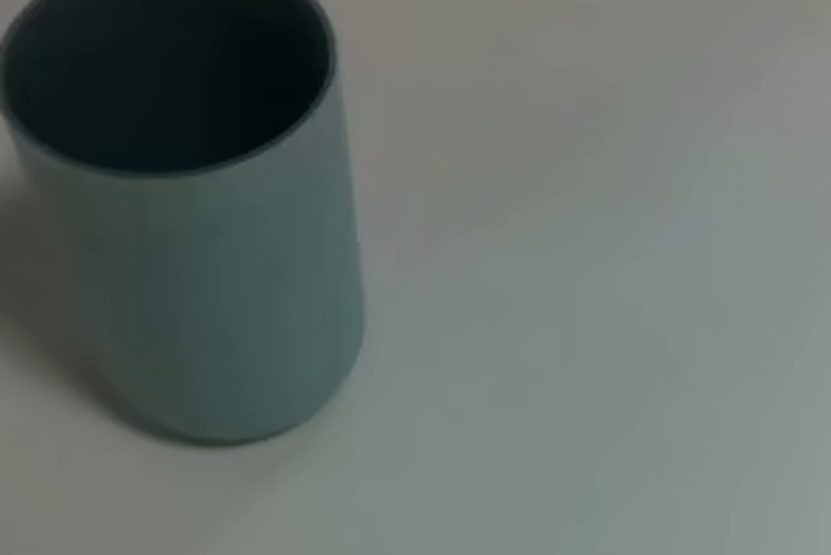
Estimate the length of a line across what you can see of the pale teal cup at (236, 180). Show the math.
Physical size ≈ 5.8 cm
Endpoints: (74, 242), (343, 140)
Size in the image = √((343 − 74)² + (242 − 140)²) = 288 px
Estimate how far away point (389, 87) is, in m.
0.488
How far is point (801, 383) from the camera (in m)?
0.425
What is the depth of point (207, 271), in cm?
34.9
